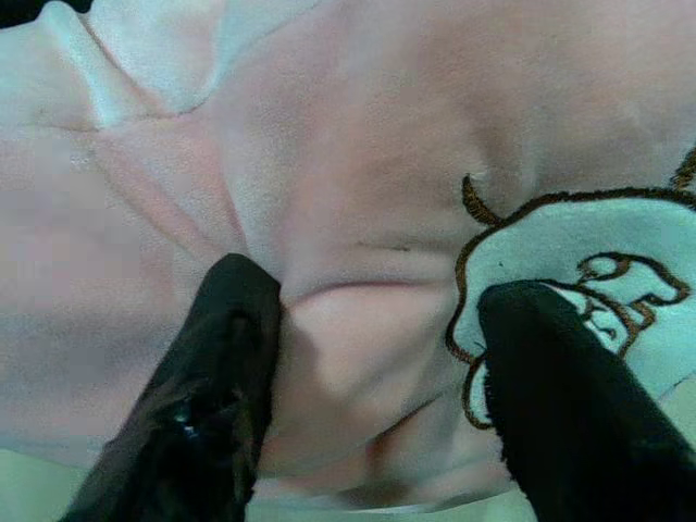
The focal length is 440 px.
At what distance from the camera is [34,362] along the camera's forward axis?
9.4 centimetres

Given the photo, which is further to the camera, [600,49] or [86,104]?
[86,104]

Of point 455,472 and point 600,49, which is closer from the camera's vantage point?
point 600,49

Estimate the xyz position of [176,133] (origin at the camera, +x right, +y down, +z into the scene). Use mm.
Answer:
(-37, -28, 97)

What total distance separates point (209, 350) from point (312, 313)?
0.025m

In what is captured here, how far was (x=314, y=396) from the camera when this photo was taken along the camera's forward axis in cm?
8.9

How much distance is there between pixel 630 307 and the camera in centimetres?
9.8

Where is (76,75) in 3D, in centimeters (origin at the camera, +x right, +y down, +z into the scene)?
(-6.4, -4.4, 10.4)

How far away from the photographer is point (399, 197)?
0.084 metres

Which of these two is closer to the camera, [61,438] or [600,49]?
[600,49]

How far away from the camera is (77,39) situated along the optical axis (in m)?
0.104

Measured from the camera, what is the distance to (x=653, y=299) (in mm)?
97

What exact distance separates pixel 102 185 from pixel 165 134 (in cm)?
1.8

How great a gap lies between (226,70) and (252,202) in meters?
0.028

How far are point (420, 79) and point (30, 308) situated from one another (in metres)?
0.091

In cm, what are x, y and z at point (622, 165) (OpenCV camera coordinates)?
(5.4, -1.8, 8.4)

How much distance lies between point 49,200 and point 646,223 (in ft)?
0.415

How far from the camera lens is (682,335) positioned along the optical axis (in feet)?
0.320

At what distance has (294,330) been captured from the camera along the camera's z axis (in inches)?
3.44

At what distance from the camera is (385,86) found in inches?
3.03

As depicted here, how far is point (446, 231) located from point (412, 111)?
2.5cm
